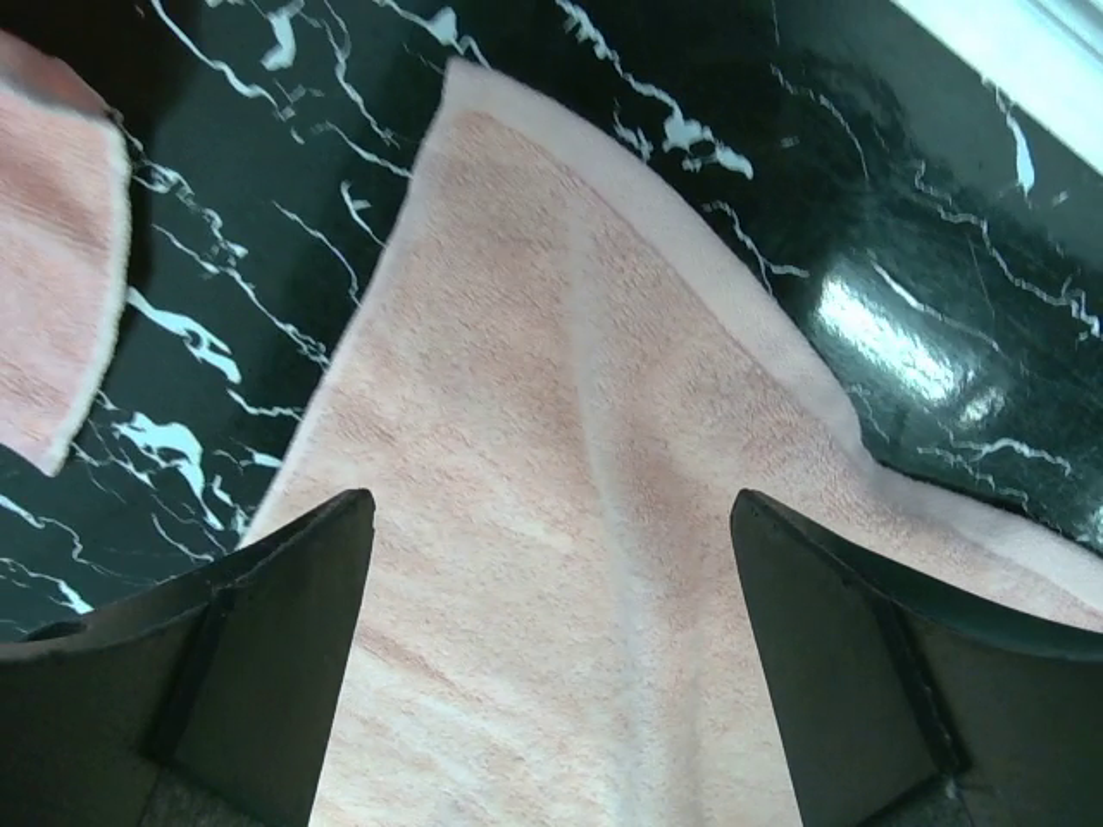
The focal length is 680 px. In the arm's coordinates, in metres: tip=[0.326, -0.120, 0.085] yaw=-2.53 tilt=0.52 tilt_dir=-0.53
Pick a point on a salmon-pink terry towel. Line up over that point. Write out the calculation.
Salmon-pink terry towel: pixel (62, 154)
Spot straight below the gripper: (606, 393)
Gap right in the picture ~ -0.176 m
Gap up in the picture ~ 0.073 m
Picture right, in the arm's axes = (cos(yaw), sin(yaw)) = (cos(-2.53), sin(-2.53)) = (-0.819, -0.574)
Picture up, in the arm's axes = (-sin(yaw), cos(yaw)) = (0.574, -0.819)
Move = gap right * picture right + gap up * picture up = -0.176 * (-0.819, -0.574) + 0.073 * (0.574, -0.819) = (0.186, 0.041) m
Target = tip + move = (0.326, -0.120) + (0.186, 0.041) = (0.512, -0.079) m
Length of the move = sqrt(0.186**2 + 0.041**2) = 0.190 m
Lined up before moving (within 0.02 m)? 0.190 >= 0.02, so no
